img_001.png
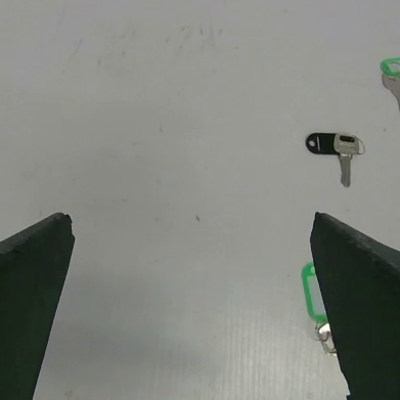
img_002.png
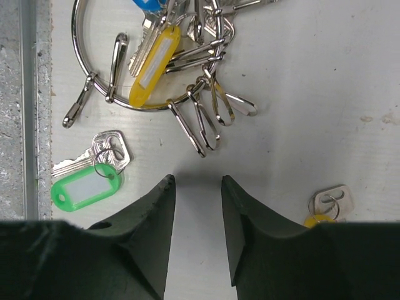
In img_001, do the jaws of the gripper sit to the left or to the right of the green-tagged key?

left

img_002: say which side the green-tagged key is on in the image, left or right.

left

